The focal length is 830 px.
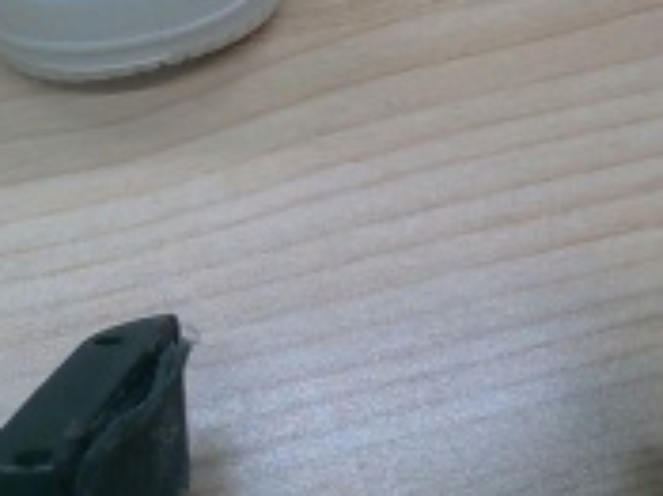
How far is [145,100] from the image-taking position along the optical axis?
0.145 m

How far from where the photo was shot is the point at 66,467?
63 mm

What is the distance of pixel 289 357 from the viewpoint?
0.115 metres

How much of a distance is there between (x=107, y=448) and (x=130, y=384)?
11mm

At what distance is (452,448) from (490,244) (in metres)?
0.034

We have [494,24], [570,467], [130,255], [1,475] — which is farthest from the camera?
[494,24]

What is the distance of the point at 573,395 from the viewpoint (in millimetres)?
111

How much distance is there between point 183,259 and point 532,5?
83 mm

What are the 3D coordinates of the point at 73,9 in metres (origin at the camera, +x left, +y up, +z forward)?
(0.039, 0.036, 0.130)

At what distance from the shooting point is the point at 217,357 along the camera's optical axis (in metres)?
0.116

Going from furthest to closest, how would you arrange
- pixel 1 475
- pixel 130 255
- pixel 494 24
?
pixel 494 24
pixel 130 255
pixel 1 475

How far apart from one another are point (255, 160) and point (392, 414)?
1.95 inches

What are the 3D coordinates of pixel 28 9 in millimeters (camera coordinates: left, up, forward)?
(46, 36, 131)

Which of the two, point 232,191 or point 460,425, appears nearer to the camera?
point 460,425

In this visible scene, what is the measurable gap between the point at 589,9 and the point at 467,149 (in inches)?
1.68

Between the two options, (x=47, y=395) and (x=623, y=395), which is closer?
(x=47, y=395)

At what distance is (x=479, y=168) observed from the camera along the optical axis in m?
0.135

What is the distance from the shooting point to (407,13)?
157 millimetres

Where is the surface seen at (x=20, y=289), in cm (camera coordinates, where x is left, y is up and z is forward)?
(4.6, -0.6, 12.3)

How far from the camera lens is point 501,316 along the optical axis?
0.388 feet

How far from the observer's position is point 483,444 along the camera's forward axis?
0.107 meters

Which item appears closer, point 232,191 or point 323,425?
point 323,425
